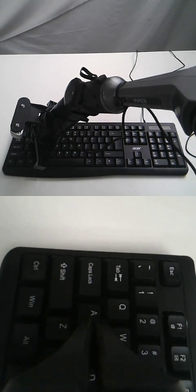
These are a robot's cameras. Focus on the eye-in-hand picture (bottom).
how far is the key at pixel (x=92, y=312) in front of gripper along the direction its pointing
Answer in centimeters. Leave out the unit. 1.5
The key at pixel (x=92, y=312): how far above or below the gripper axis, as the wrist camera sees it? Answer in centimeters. up: 1.2
